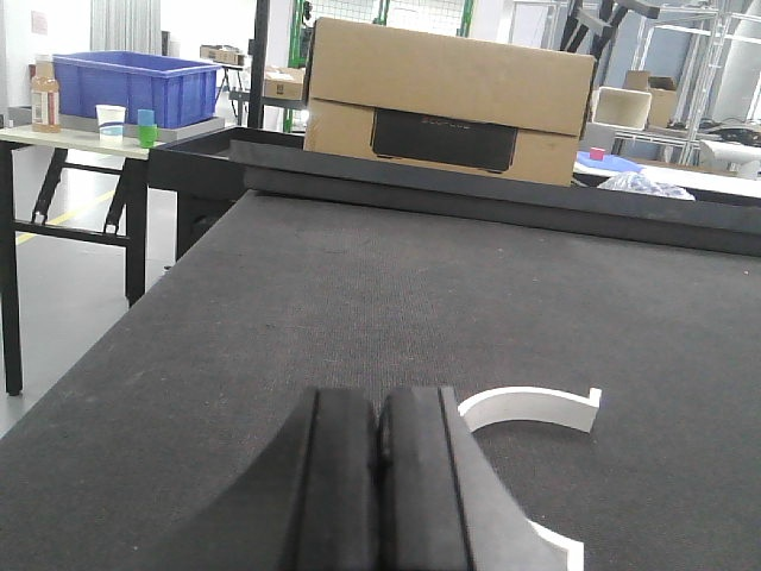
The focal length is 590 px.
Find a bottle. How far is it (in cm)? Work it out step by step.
Location: (45, 89)
Endpoints: (44, 55), (46, 131)
Size in the image = sqrt((46 - 44)^2 + (131 - 55)^2) = 76 px
Actual size: about 19.1 cm
Depth = focal length * actual size / size in the image = 590 * 19.1 / 76 = 148.3 cm
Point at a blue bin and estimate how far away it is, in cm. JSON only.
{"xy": [170, 86], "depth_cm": 150.0}
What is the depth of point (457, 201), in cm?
98.7
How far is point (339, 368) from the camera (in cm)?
47.4
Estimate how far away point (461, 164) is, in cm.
98.9
